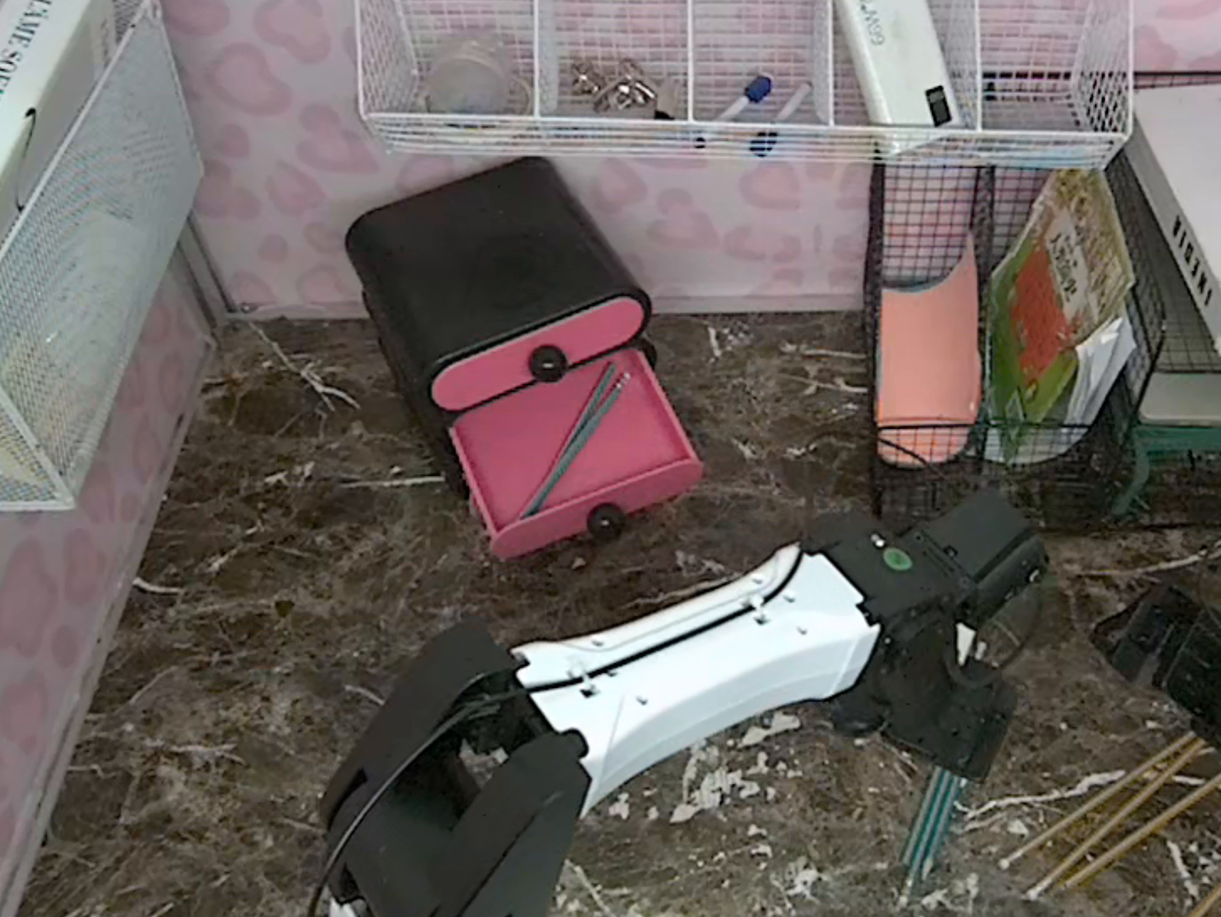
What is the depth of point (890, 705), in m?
0.741
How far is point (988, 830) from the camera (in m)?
0.900
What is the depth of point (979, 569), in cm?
68.9
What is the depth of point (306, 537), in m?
1.069
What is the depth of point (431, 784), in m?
0.529
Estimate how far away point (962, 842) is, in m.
0.896
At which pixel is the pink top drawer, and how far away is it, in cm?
(616, 323), 100.3 cm
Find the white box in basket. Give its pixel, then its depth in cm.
(888, 10), 92.7 cm
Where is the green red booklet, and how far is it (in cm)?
(1063, 308), 103.7 cm
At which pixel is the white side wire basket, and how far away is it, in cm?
(12, 408), 74.1 cm
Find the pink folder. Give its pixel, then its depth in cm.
(929, 350), 116.0 cm
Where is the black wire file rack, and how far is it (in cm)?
(1016, 325), 111.9 cm
